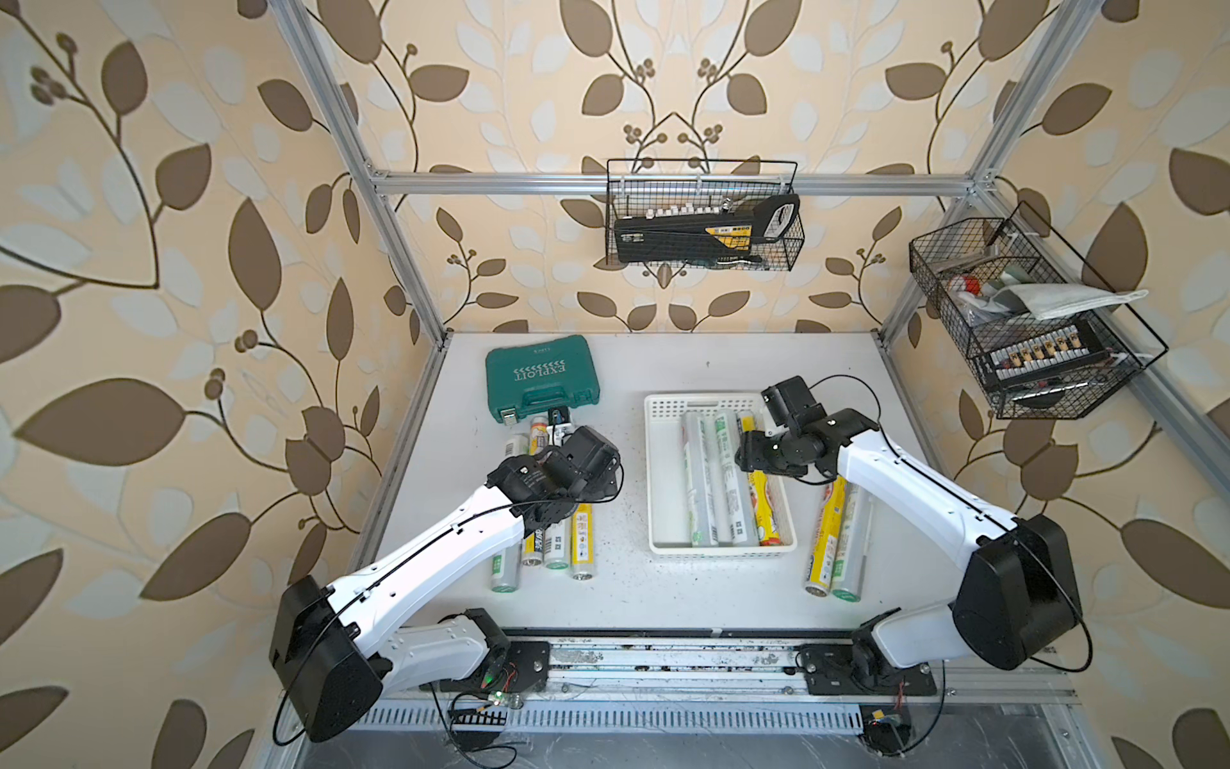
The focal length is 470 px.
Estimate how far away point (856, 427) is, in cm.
60.1
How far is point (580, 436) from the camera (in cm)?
59.2
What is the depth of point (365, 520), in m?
0.966
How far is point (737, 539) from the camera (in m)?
0.851
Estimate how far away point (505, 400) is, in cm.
103.5
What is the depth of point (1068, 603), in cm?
44.7
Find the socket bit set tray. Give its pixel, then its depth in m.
(1054, 349), 0.676 m
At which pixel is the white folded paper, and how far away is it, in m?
(1042, 301), 0.651 m
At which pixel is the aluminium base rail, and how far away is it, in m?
(576, 668), 0.767 m
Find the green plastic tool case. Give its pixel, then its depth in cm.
(513, 373), 108.4 cm
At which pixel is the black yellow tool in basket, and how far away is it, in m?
(732, 232), 0.829 m
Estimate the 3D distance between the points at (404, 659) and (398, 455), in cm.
64.2
